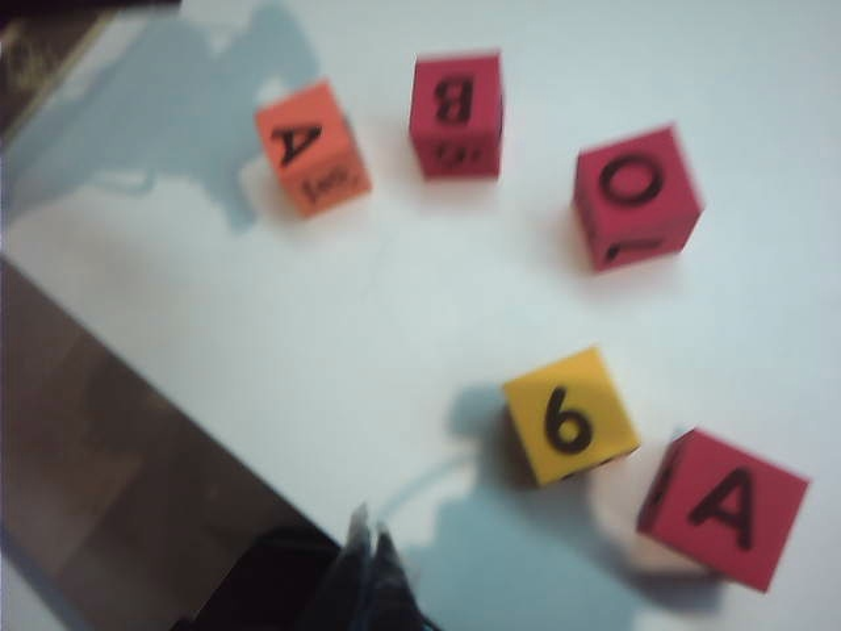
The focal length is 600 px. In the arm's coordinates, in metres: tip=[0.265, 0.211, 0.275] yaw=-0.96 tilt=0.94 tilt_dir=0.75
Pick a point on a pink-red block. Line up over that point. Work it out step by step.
Pink-red block: pixel (637, 204)
Spot straight below the gripper: (496, 553)
Error right in the image ≈ 0.080 m
Error up in the image ≈ 0.166 m
Image right, in the arm's axes = (cos(yaw), sin(yaw)) = (cos(-0.96), sin(-0.96)) = (0.574, -0.819)
Image up, in the arm's axes = (-sin(yaw), cos(yaw)) = (0.819, 0.574)
Move = error right × image right + error up × image up = 0.080 × (0.574, -0.819) + 0.166 × (0.819, 0.574) = (0.182, 0.030) m
New position = tip + move = (0.265, 0.211) + (0.182, 0.030) = (0.447, 0.241) m
Length of the move = √(0.182² + 0.030²) = 0.184 m
Already lined up (within 0.02 m)? 0.184 ≥ 0.02, so no
